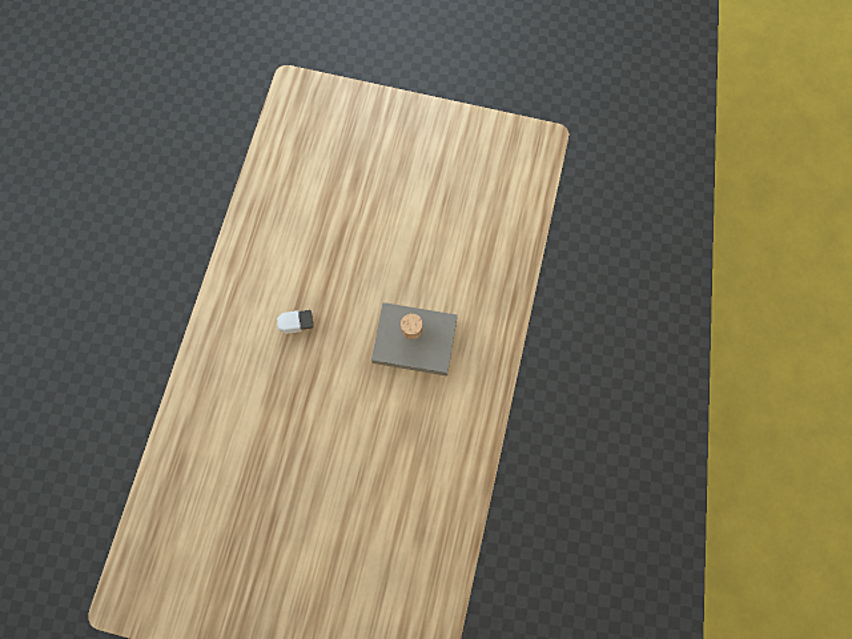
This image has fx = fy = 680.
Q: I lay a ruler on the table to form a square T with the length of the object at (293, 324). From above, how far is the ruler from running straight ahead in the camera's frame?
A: 9°
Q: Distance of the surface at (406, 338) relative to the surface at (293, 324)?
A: 0.116 meters
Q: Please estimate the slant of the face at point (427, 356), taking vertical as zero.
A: 90°
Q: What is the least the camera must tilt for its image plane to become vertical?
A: 75°
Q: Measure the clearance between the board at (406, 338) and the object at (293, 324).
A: 0.066 meters
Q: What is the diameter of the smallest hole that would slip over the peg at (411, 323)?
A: 0.021 meters
